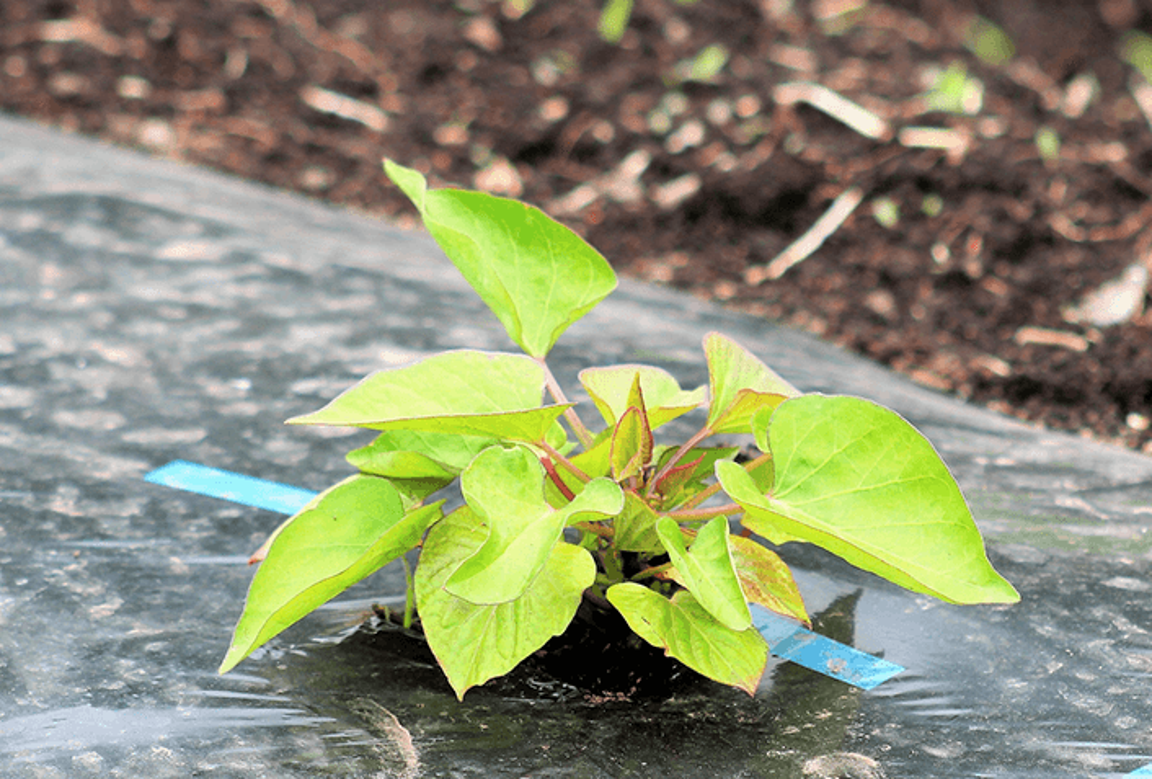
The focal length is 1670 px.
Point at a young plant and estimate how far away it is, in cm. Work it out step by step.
Pixel: (599, 482)
Endpoints: (299, 423), (971, 521)
Apparent size = √((971 - 299)² + (521 - 423)²) = 679 px
True size ≈ 19.0 cm
Depth = focal length × true size / apparent size = 1670 × 19.0 / 679 = 46.7 cm
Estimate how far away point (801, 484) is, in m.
0.46
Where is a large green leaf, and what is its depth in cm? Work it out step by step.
Pixel: (867, 500)
Endpoints: (769, 438), (1017, 595)
Apparent size = √((1017 - 769)² + (595 - 438)²) = 294 px
True size ≈ 8.0 cm
Depth = focal length × true size / apparent size = 1670 × 8.0 / 294 = 45.4 cm
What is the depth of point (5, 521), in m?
0.58
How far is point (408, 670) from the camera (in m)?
0.50
